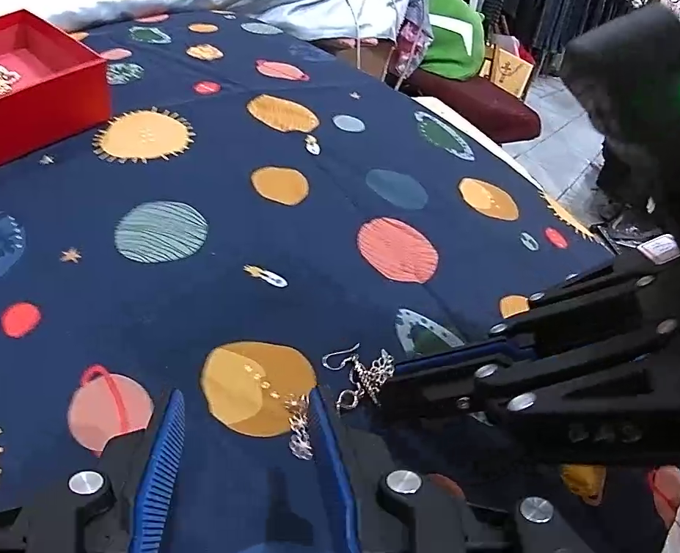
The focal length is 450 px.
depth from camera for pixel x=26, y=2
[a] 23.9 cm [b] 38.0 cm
b
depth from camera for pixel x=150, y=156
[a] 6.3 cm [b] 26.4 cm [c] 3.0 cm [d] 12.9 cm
b
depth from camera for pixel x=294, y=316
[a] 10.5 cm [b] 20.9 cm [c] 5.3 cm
b
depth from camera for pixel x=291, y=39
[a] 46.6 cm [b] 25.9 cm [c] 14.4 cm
a
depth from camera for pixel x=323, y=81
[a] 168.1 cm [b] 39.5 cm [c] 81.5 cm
b
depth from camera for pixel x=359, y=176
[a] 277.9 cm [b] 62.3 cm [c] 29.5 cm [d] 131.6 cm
c
